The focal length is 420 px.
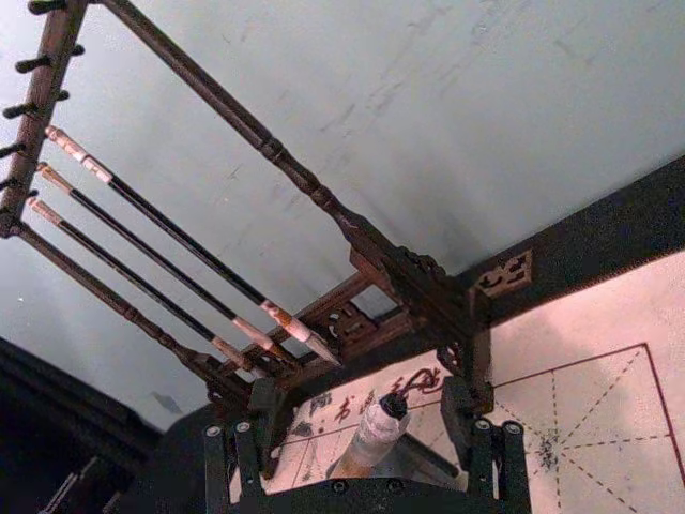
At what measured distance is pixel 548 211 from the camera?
340 millimetres

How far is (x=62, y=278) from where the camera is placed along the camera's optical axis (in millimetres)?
649

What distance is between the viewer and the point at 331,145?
14.17 inches

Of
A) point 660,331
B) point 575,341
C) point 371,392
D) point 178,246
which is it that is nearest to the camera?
point 660,331

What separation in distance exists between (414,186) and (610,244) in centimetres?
15.3

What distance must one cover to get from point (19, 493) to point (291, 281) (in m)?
0.743

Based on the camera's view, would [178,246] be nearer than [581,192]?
No

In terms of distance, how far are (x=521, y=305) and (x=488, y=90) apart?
155 millimetres

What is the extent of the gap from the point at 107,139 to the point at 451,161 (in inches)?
13.44

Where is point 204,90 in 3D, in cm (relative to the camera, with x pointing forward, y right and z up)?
(23.2, -7.5, 9.2)

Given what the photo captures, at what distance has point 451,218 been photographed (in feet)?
1.224

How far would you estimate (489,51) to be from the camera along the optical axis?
0.281 meters

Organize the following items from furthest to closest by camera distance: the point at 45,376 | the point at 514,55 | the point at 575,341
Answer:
the point at 45,376, the point at 514,55, the point at 575,341

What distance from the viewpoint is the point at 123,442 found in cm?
90.1

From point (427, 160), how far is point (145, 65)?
257mm

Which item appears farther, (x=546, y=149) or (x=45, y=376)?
(x=45, y=376)

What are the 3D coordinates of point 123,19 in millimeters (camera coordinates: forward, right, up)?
(221, -115, 126)

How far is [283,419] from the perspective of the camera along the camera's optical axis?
1.468 ft

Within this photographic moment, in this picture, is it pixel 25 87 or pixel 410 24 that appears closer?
pixel 410 24

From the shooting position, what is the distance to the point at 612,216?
0.957 ft

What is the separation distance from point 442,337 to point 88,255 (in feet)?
1.746

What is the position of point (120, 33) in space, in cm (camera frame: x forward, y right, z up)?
(34.9, -18.4, 18.7)

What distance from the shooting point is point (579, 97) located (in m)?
0.282
